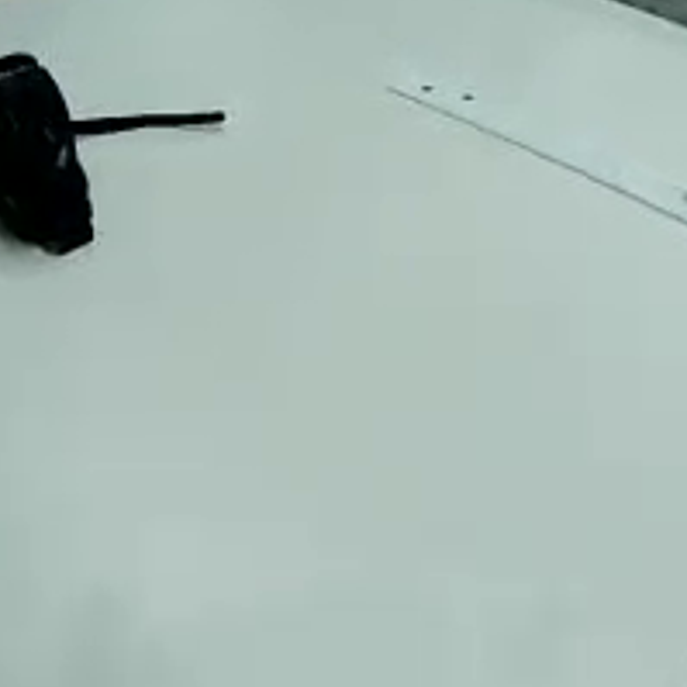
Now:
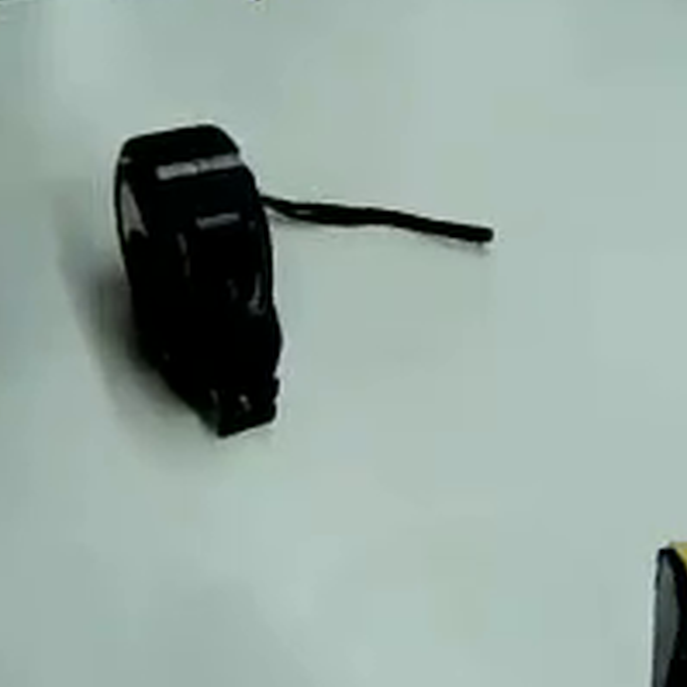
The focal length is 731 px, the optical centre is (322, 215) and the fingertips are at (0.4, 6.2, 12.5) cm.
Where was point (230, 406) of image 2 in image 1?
[64, 234]
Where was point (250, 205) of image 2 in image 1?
[58, 100]
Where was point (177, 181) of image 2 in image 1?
[6, 82]
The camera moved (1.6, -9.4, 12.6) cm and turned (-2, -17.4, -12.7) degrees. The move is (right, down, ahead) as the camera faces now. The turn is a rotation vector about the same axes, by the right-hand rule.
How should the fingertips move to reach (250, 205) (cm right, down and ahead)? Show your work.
In image 1: (58, 100)
Lens distortion: too large to triangulate
Depth by eye ≈ 25.3 cm
Right of the camera = (x - centre x) × depth / focal length = (250 - 322) × 25.3 / 731 = -2.5 cm
Down from the camera = (y - centre y) × depth / focal length = (205 - 215) × 25.3 / 731 = -0.3 cm
Offset = (right, down, depth) - fingertips = (-2.5, -0.3, 25.3) - (0.4, 6.2, 12.5) = (-2.9, -6.5, 12.8) cm
Between the fingers? no
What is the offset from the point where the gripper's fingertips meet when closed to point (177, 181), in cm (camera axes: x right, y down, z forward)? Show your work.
In image 1: (6, 82)
Lens distortion: too large to triangulate
Depth by eye ≈ 25.0 cm
Right of the camera = (x - centre x) × depth / focal length = (177 - 322) × 25.0 / 731 = -5.0 cm
Down from the camera = (y - centre y) × depth / focal length = (181 - 215) × 25.0 / 731 = -1.2 cm
Offset = (right, down, depth) - fingertips = (-5.0, -1.2, 25.0) - (0.4, 6.2, 12.5) = (-5.4, -7.4, 12.5) cm
Between the fingers? no
